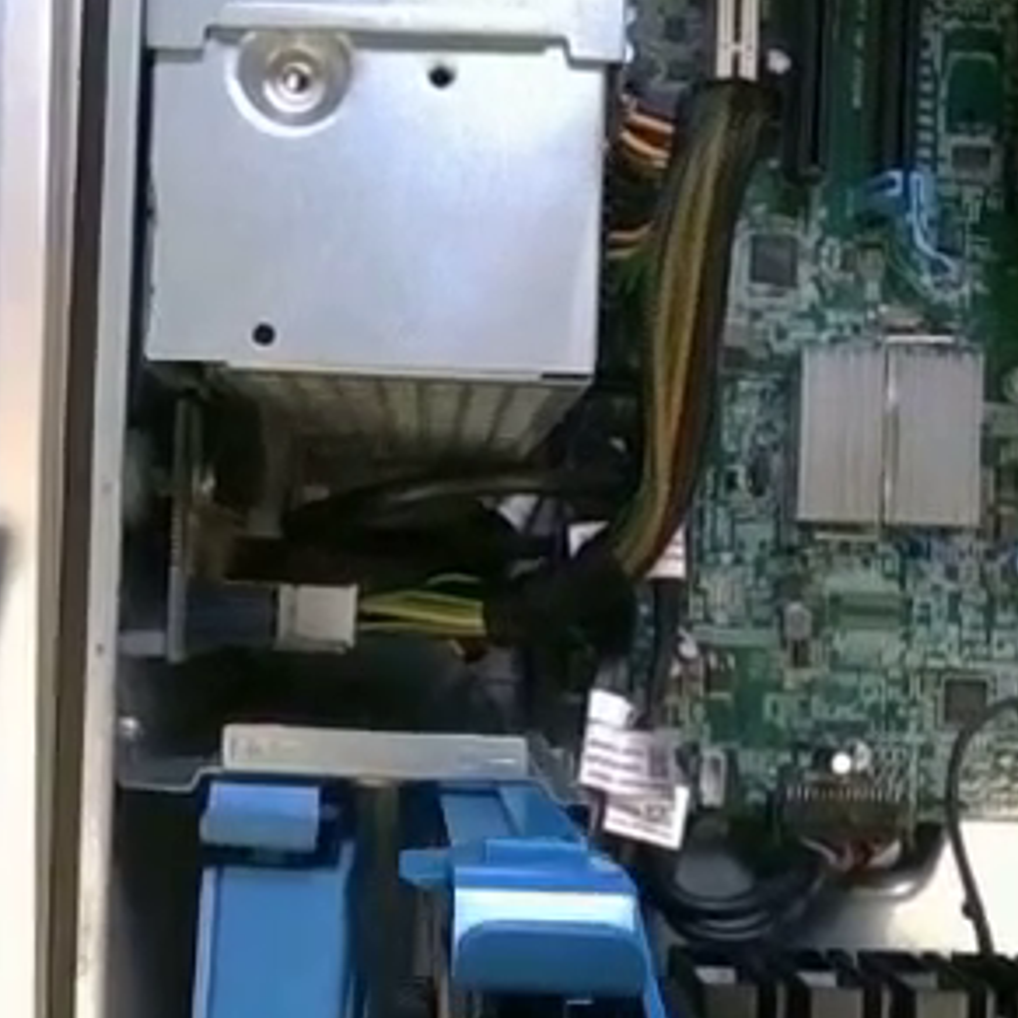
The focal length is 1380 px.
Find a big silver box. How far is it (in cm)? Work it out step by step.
Position in the image: (376, 218)
Edges: (151, 86), (606, 103)
Size in the image = sqrt((606 - 151)**2 + (103 - 86)**2) = 455 px
Physical size ~ 6.3 cm
Distance = focal length * physical size / size in the image = 1380 * 6.3 / 455 = 19.1 cm
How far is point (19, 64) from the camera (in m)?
0.359
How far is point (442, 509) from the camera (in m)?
0.313
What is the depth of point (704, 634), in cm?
33.9
